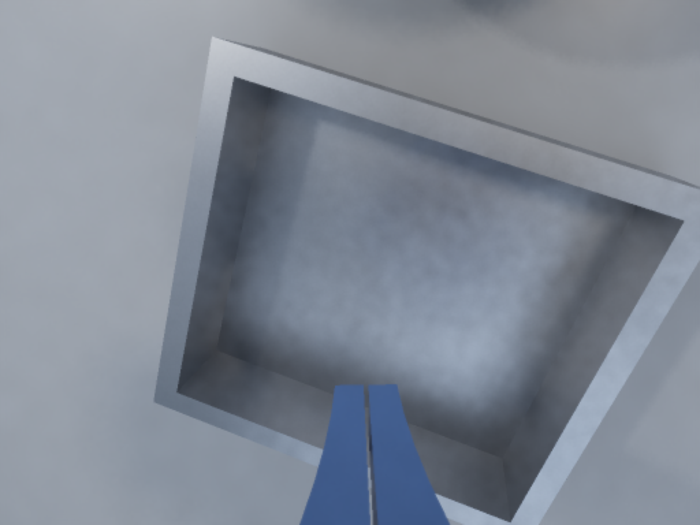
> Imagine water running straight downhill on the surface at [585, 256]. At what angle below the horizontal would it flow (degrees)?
0 deg
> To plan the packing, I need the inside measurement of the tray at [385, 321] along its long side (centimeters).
11cm
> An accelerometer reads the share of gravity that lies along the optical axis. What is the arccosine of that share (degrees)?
22 deg
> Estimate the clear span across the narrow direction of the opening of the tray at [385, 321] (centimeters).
10cm
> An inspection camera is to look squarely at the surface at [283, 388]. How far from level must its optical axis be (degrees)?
0 deg
